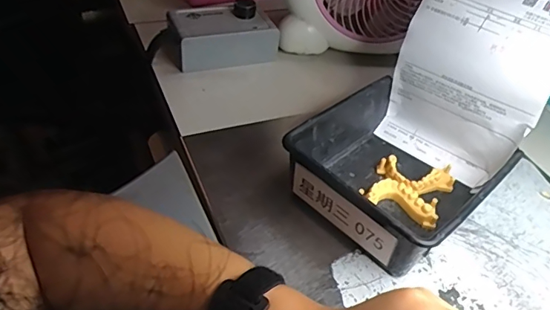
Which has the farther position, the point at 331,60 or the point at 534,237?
the point at 331,60

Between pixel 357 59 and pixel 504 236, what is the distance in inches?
12.86

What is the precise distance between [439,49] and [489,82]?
58 mm

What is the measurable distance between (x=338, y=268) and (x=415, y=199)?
10.9 centimetres

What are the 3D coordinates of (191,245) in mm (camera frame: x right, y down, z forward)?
(-56, 60, 315)

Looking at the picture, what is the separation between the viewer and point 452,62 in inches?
18.07

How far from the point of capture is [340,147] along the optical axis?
1.644 ft

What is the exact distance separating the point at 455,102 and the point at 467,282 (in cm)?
17.8

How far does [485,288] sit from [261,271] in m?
0.210

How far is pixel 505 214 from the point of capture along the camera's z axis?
18.52 inches

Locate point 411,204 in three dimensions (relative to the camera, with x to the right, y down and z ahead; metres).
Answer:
(0.132, 0.047, 0.450)

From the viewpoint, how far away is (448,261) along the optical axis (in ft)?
1.379

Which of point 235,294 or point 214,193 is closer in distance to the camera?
point 235,294

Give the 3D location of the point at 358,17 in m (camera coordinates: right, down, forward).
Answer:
(0.116, -0.191, 0.648)

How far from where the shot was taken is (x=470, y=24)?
1.452ft

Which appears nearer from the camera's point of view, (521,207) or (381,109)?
(521,207)

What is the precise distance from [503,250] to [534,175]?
0.132 m

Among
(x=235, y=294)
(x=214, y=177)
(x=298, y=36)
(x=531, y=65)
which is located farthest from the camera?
(x=298, y=36)

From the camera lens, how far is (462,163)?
495 millimetres

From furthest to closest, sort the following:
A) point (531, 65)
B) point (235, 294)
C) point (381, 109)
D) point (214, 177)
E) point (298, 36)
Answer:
1. point (298, 36)
2. point (381, 109)
3. point (214, 177)
4. point (531, 65)
5. point (235, 294)

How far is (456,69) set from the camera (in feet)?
1.506

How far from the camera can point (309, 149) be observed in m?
0.451

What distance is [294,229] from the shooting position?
17.14 inches
